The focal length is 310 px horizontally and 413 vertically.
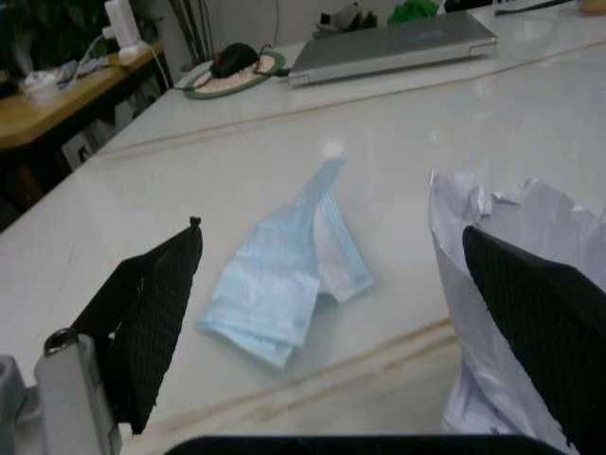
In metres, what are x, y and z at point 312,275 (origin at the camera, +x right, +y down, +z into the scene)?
(0.007, 0.021, 0.192)

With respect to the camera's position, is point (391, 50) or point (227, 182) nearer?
point (227, 182)

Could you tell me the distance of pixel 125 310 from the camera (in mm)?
75

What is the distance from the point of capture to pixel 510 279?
9.5cm

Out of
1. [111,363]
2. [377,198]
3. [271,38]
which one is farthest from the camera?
[271,38]

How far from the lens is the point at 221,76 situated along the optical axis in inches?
24.81

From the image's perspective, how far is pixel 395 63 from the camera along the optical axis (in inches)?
18.27

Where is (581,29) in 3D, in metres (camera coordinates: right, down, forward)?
(0.402, -0.215, 0.438)

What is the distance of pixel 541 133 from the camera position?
291 mm

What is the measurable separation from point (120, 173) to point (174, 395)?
1.065ft

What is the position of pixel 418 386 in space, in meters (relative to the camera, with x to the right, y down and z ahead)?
(0.062, 0.062, 0.161)

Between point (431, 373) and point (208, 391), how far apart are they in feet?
0.417

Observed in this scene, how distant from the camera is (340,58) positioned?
0.507 meters

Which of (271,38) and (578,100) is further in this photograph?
(271,38)

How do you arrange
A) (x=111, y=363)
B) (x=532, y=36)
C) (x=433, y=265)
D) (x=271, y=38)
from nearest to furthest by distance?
(x=111, y=363) → (x=433, y=265) → (x=532, y=36) → (x=271, y=38)

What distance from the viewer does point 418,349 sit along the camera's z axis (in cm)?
17.4

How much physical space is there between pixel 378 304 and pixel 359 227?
0.211 ft

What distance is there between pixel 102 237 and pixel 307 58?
39.9 centimetres

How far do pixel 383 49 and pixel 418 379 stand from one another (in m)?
0.437

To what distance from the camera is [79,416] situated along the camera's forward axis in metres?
0.058

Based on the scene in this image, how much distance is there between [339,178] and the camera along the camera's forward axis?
304 mm

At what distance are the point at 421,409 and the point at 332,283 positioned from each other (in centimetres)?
7.7

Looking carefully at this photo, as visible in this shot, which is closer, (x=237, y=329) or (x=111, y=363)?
(x=111, y=363)
